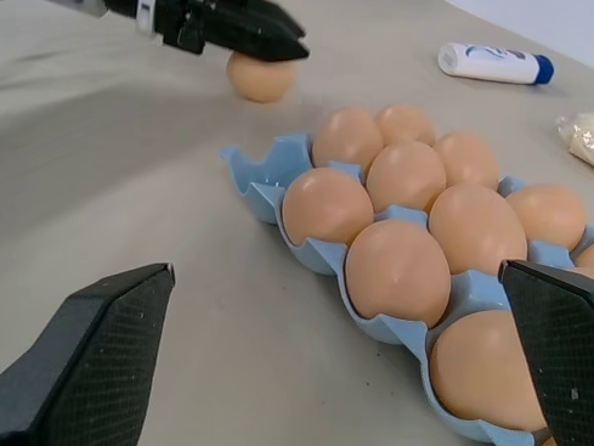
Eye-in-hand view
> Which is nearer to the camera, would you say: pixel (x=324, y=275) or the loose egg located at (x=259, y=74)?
The closer one is pixel (x=324, y=275).
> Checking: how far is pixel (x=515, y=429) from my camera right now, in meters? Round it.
Estimated at 0.15 m.
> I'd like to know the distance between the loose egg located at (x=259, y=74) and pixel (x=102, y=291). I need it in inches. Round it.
It's about 12 in.
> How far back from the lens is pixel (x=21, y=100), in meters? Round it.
The depth is 0.33 m.
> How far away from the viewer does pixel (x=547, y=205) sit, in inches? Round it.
Somewhere near 9 in.
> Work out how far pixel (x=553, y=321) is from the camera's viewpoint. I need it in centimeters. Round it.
Approximately 8 cm.
